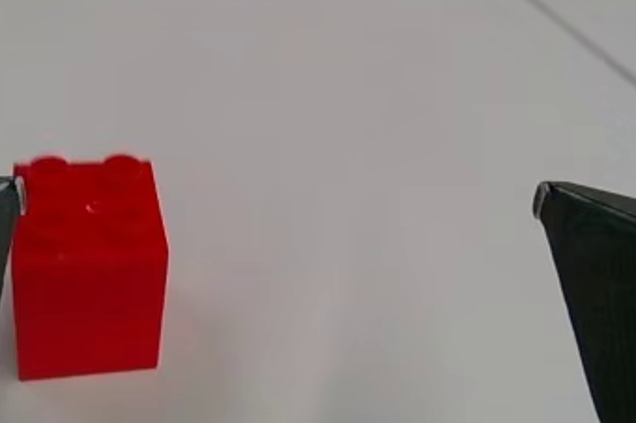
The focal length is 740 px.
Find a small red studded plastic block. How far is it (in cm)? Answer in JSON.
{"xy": [88, 244], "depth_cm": 14.5}
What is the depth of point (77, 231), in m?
0.15
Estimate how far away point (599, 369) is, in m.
0.09
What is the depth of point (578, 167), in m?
0.25
